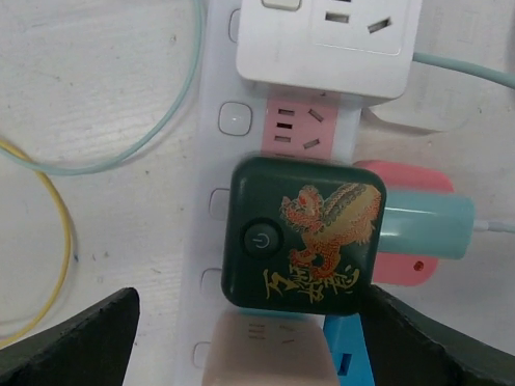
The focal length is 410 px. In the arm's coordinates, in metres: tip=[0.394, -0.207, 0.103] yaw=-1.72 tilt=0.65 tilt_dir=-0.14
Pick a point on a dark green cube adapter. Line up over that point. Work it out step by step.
Dark green cube adapter: pixel (303, 226)
Where the gripper would land: (250, 291)
Error right in the image ~ 0.019 m
Error up in the image ~ 0.024 m
Image right, in the arm's axes = (cos(yaw), sin(yaw)) = (cos(-1.72), sin(-1.72)) = (-0.149, -0.989)
Image up, in the arm's axes = (-sin(yaw), cos(yaw)) = (0.989, -0.149)
Move = error right * image right + error up * image up = 0.019 * (-0.149, -0.989) + 0.024 * (0.989, -0.149) = (0.021, -0.022) m
New position = tip + move = (0.394, -0.207) + (0.021, -0.022) = (0.415, -0.229) m
Length of the move = sqrt(0.021**2 + (-0.022)**2) = 0.030 m
Lined up already (within 0.02 m)? 0.030 >= 0.02, so no
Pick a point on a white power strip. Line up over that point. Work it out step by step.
White power strip: pixel (232, 102)
Where the gripper would land: (250, 291)
Error right in the image ~ -0.011 m
Error up in the image ~ 0.072 m
Image right, in the arm's axes = (cos(yaw), sin(yaw)) = (cos(-1.72), sin(-1.72)) = (-0.149, -0.989)
Image up, in the arm's axes = (-sin(yaw), cos(yaw)) = (0.989, -0.149)
Move = error right * image right + error up * image up = -0.011 * (-0.149, -0.989) + 0.072 * (0.989, -0.149) = (0.073, 0.000) m
New position = tip + move = (0.394, -0.207) + (0.073, 0.000) = (0.467, -0.207) m
Length of the move = sqrt(0.073**2 + 0.000**2) = 0.073 m
Lined up already (within 0.02 m)? 0.073 >= 0.02, so no
